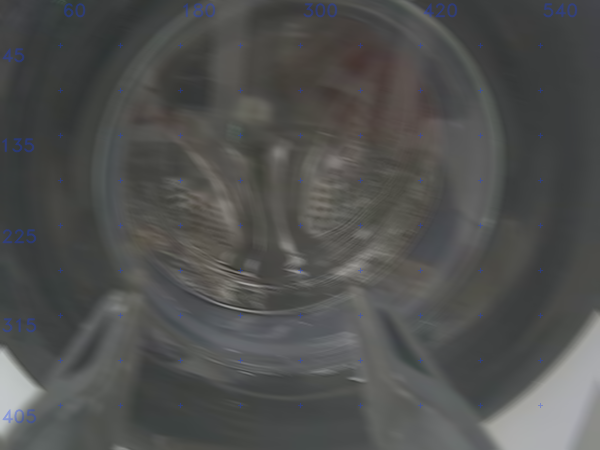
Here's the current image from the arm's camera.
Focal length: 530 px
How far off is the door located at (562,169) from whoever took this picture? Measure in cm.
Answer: 40.1 cm
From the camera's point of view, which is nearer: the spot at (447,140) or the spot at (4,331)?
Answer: The spot at (4,331)
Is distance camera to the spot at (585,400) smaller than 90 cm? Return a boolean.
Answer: True
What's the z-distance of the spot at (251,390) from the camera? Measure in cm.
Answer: 44.1 cm
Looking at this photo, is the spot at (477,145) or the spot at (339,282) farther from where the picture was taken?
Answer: The spot at (339,282)
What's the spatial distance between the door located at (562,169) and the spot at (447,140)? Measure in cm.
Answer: 8.5 cm
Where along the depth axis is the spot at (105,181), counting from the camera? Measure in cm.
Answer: 39.7 cm
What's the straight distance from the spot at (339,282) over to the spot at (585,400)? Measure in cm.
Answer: 27.1 cm
